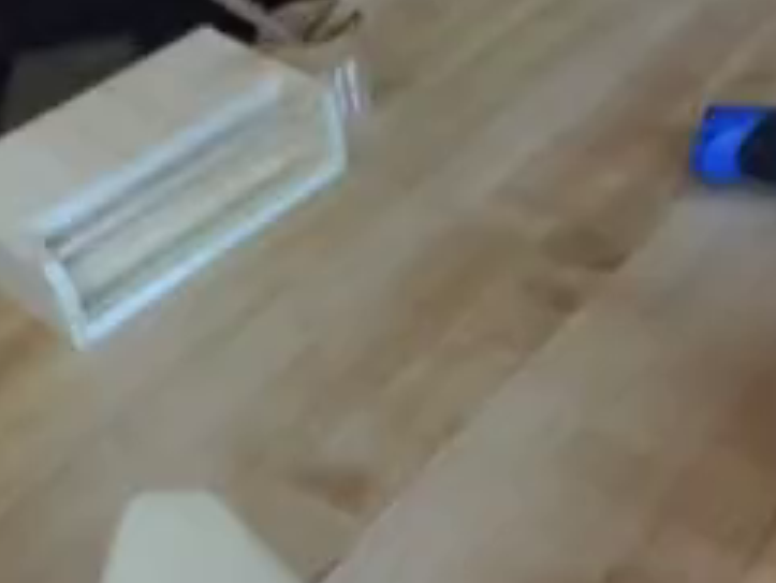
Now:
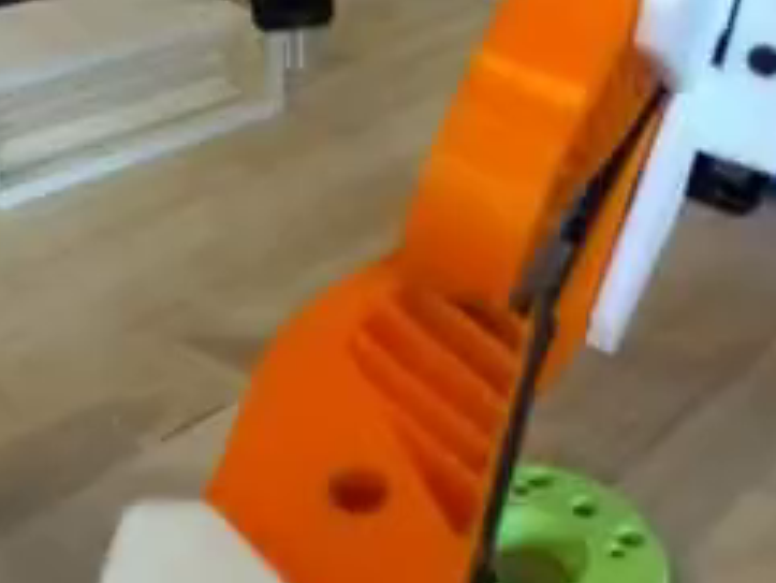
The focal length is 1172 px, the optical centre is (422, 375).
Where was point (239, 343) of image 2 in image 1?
[344, 475]
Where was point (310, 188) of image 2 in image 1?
[385, 264]
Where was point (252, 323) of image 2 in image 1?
[353, 447]
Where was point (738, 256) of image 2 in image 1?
out of view
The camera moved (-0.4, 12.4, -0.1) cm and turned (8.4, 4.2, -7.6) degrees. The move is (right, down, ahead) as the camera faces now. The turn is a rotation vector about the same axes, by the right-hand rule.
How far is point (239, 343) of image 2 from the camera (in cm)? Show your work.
In image 1: (344, 475)
Lens distortion: small
With the camera's turn undone = (344, 475) rotated by (-8.4, -4.2, 7.6) degrees = (230, 635)
Parallax in y = 635 - 343 = 292 px
Pixels from centre = 635 - 375 = 260 px
Depth = (focal length * move down - pixels from centre * move ahead) / parallax = (1172 * 12.4 - 260 * (-0.1)) / 292 = (14532.8 - (-26)) / 292 = 14558.8 / 292 = 49.9 cm
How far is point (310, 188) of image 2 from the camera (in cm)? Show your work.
In image 1: (385, 264)
Lens distortion: small
With the camera's turn undone = (385, 264) rotated by (-8.4, -4.2, 7.6) degrees = (303, 426)
Parallax in y = 426 - 188 = 238 px
Pixels from centre = 426 - 375 = 51 px
Depth = (focal length * move down - pixels from centre * move ahead) / parallax = (1172 * 12.4 - 51 * (-0.1)) / 238 = (14532.8 - (-5.1)) / 238 = 14537.9 / 238 = 61.1 cm
